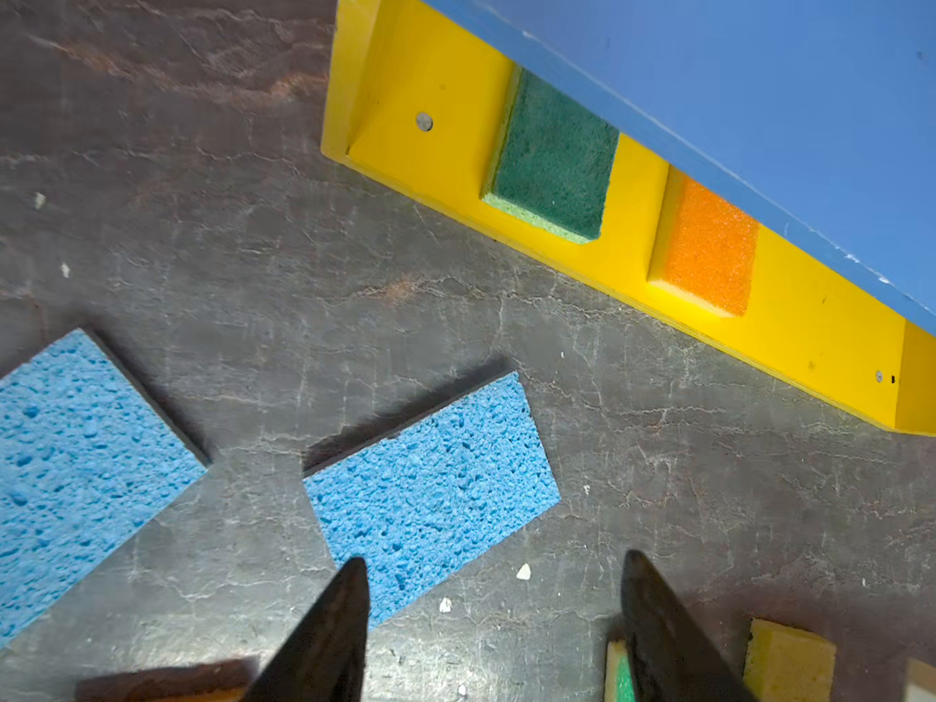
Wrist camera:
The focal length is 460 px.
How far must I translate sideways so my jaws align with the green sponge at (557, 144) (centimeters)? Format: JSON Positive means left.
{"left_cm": -3.9}

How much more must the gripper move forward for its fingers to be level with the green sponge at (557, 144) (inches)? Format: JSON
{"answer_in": 8.5}

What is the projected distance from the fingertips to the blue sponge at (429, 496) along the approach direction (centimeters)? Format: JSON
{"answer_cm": 11.2}

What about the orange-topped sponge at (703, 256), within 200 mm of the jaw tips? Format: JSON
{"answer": false}

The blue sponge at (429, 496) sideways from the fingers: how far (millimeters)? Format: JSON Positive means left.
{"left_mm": 32}

